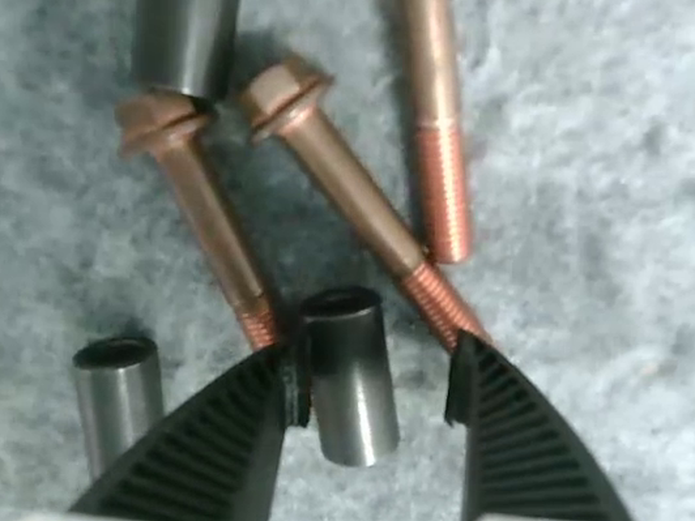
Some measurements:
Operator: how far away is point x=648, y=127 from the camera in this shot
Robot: 4.4 inches
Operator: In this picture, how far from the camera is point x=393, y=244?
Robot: 4.6 inches
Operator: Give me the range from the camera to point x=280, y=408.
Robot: 4.4 inches
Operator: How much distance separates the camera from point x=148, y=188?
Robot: 5.0 inches
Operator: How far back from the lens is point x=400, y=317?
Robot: 5.1 inches
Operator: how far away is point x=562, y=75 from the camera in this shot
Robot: 4.3 inches
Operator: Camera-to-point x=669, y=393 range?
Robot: 5.0 inches
